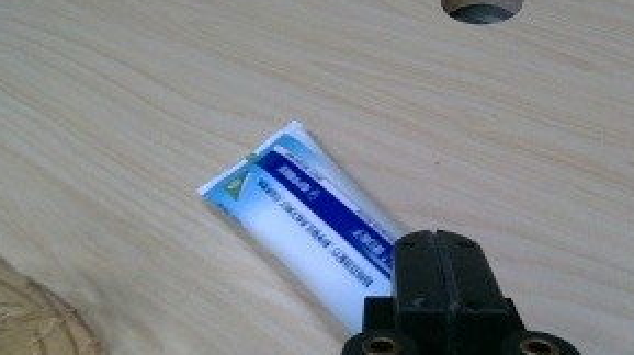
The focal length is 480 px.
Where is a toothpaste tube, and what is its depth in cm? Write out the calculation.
Location: (290, 196)
Opposite edges: (281, 258), (350, 182)
Apparent size = √((350 − 281)² + (258 − 182)²) = 103 px
Physical size ≈ 4.2 cm
Distance = focal length × physical size ÷ apparent size = 480 × 4.2 ÷ 103 = 19.6 cm
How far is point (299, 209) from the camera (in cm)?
19.1
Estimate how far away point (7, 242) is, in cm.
22.5
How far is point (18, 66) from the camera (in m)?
0.298
